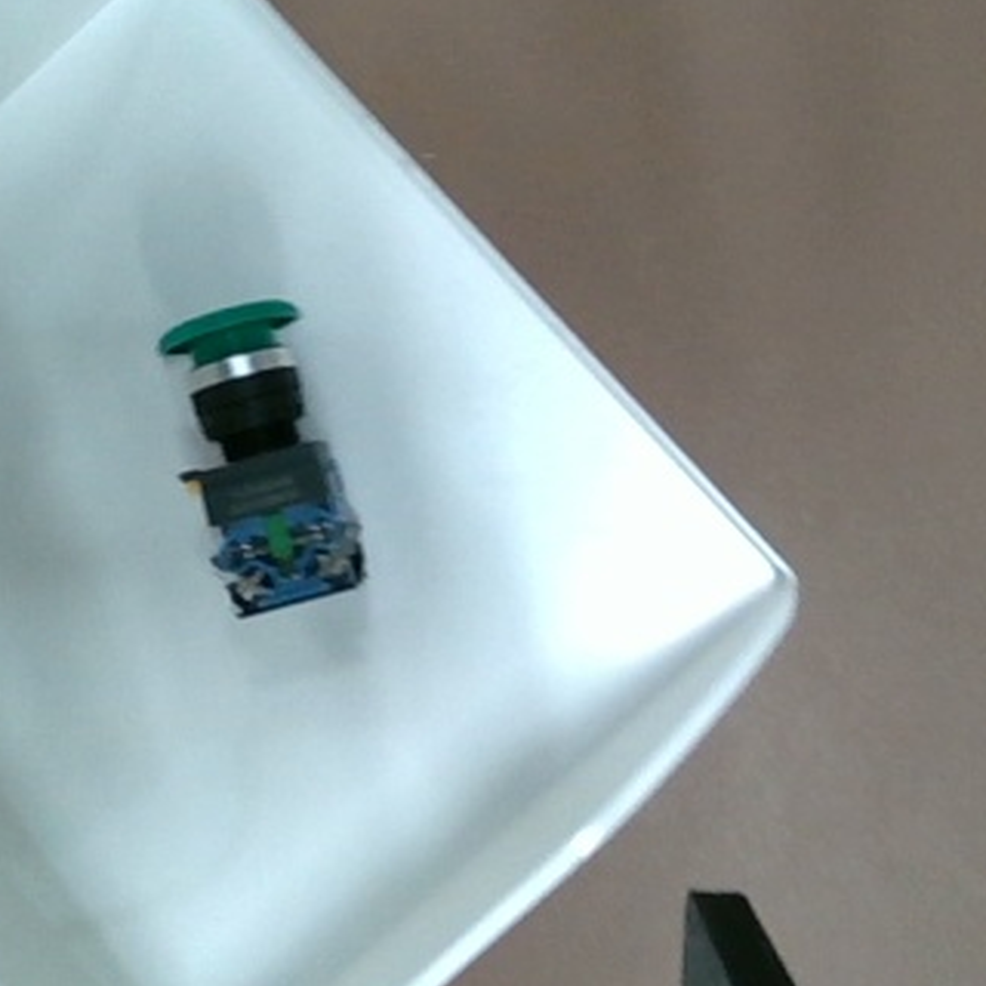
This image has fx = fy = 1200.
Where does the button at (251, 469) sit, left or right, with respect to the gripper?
Left.
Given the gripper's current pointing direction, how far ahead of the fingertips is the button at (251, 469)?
151 mm.
